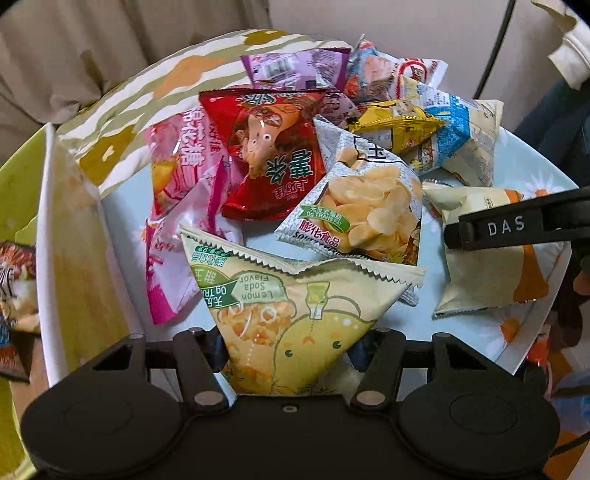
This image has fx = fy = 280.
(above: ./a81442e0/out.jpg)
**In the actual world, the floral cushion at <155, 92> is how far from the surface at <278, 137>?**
About 84.4 cm

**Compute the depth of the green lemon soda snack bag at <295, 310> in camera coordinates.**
About 10.7 cm

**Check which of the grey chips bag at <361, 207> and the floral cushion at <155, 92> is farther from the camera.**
The floral cushion

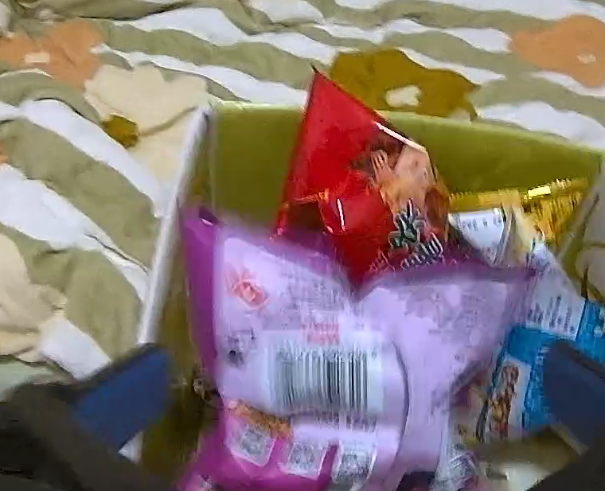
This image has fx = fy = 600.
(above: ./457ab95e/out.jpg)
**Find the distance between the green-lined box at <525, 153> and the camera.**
About 32.6 cm

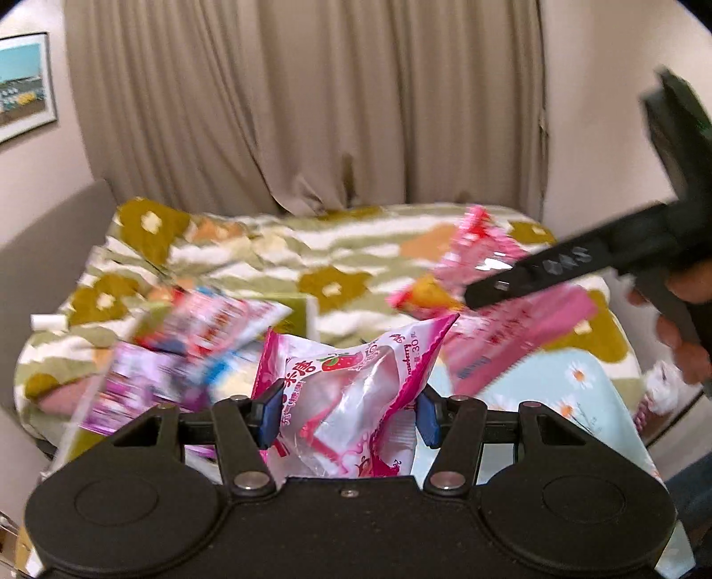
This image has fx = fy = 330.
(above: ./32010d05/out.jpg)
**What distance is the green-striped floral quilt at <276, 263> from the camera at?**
About 105.8 cm

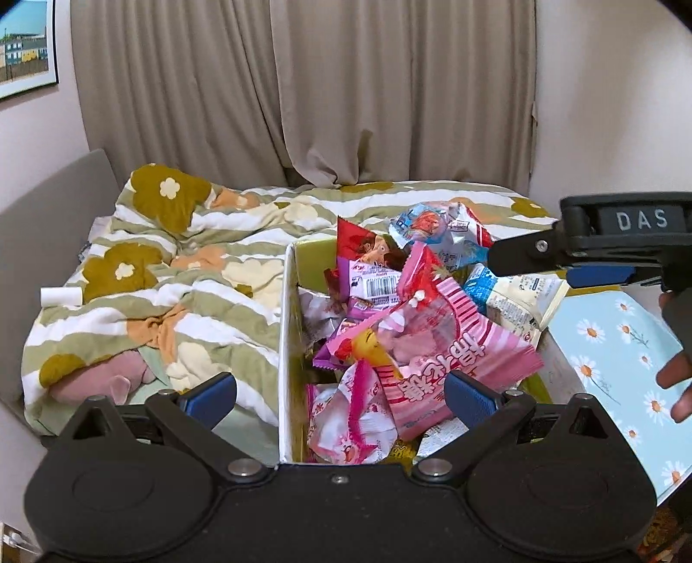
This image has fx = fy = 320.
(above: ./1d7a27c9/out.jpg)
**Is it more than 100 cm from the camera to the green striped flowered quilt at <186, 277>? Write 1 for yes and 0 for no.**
0

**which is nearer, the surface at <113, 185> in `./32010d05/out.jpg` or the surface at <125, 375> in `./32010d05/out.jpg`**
The surface at <125, 375> in `./32010d05/out.jpg`

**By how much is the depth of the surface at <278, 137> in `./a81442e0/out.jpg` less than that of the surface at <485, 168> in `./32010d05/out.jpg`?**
110.1 cm

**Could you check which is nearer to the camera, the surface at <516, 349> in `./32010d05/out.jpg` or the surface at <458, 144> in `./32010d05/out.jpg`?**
The surface at <516, 349> in `./32010d05/out.jpg`

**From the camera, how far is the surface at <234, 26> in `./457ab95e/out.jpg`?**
About 88.4 cm

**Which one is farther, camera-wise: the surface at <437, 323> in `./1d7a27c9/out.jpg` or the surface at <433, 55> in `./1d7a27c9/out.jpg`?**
The surface at <433, 55> in `./1d7a27c9/out.jpg`

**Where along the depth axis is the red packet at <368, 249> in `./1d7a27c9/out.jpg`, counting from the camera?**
About 34.3 cm

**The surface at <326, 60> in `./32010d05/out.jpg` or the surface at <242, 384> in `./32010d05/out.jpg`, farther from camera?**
The surface at <326, 60> in `./32010d05/out.jpg`

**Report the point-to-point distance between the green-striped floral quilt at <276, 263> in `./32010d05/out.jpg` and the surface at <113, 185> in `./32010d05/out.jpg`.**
About 106.8 cm

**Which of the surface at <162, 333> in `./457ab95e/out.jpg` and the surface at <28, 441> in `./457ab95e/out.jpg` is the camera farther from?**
The surface at <162, 333> in `./457ab95e/out.jpg`

